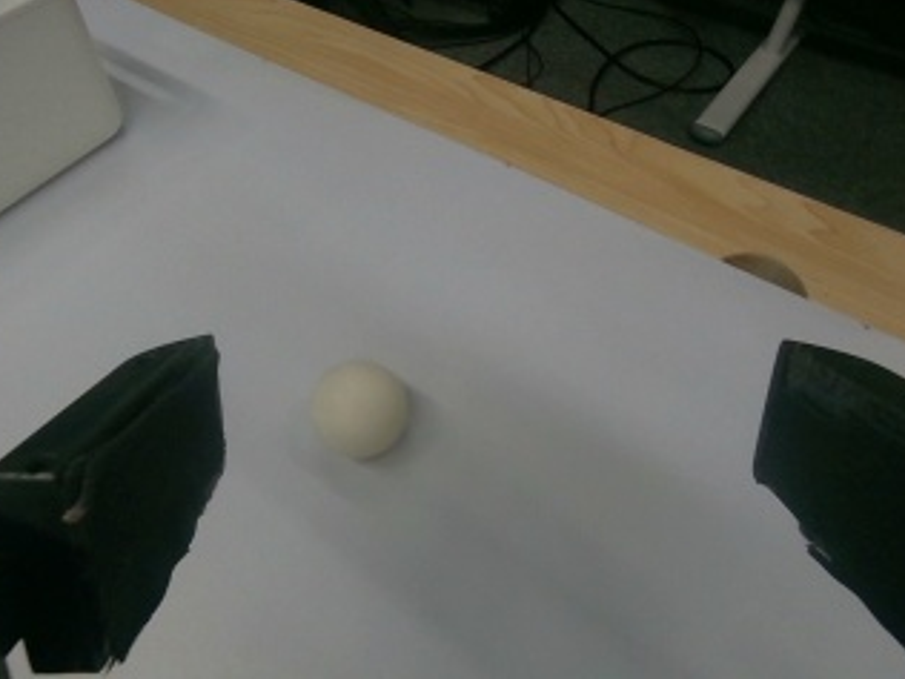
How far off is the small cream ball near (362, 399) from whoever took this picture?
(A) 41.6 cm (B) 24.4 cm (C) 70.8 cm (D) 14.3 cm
(B) 24.4 cm
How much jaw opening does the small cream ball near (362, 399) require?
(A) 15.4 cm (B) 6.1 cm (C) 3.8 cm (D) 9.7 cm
(C) 3.8 cm
